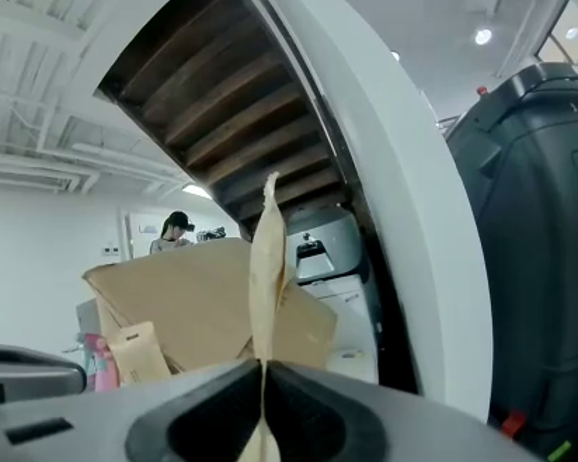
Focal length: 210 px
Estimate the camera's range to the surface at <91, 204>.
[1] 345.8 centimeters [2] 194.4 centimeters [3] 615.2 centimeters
2
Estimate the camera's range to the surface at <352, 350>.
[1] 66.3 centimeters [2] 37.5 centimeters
1
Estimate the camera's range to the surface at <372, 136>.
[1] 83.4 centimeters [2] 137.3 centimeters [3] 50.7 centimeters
3
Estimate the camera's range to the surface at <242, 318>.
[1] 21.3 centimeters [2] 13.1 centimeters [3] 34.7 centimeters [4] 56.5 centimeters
3
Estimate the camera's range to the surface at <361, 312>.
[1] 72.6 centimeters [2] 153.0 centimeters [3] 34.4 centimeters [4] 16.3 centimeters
1
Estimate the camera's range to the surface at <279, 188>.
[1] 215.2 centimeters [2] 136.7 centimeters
1
